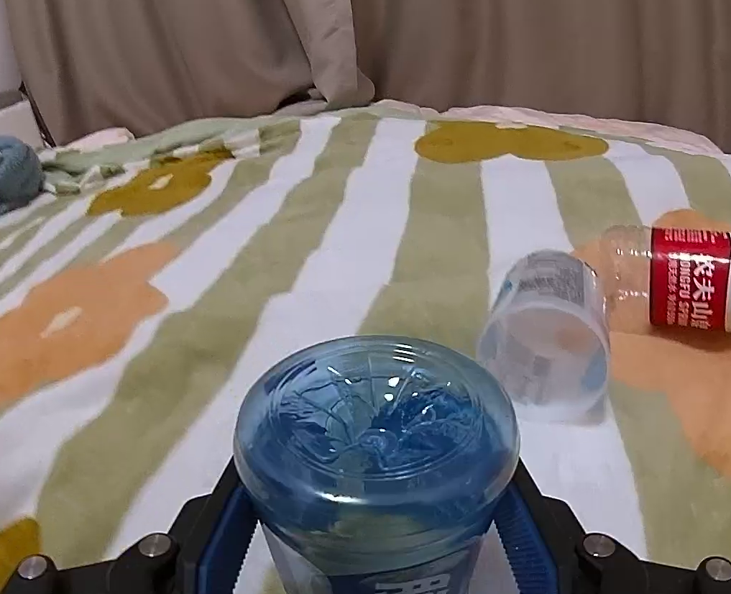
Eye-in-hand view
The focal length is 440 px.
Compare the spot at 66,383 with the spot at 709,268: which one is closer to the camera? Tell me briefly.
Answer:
Going with the spot at 709,268.
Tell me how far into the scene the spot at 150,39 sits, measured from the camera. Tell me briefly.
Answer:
The depth is 98.3 centimeters.
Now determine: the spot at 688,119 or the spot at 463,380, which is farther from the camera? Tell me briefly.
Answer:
That would be the spot at 688,119.
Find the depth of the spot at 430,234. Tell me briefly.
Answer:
34.0 centimeters, roughly.
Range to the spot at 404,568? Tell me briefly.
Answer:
Approximately 8.3 centimeters.
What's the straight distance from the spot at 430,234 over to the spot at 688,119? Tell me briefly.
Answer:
About 80.2 centimeters, straight-line.
